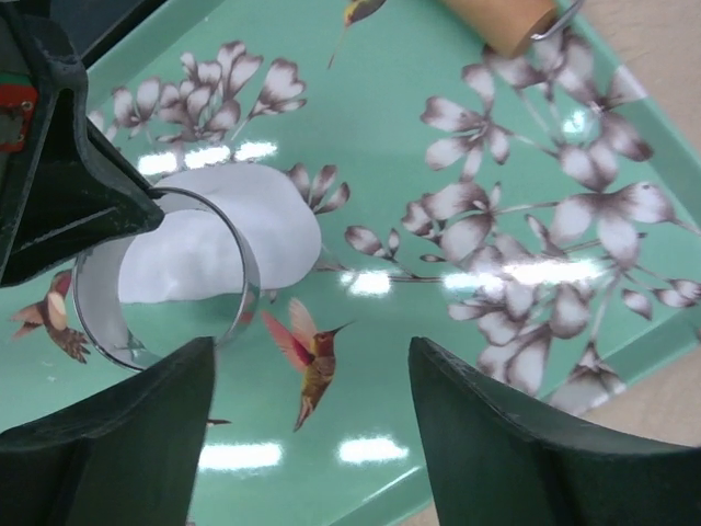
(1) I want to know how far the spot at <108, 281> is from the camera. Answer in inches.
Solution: 9 inches
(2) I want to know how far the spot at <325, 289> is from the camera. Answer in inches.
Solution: 10 inches
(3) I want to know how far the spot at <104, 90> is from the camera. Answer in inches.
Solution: 11 inches
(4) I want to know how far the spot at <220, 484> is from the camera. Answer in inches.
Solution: 10 inches
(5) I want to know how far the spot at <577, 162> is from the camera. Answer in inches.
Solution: 10 inches
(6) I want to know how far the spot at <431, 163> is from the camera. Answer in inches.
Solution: 10 inches
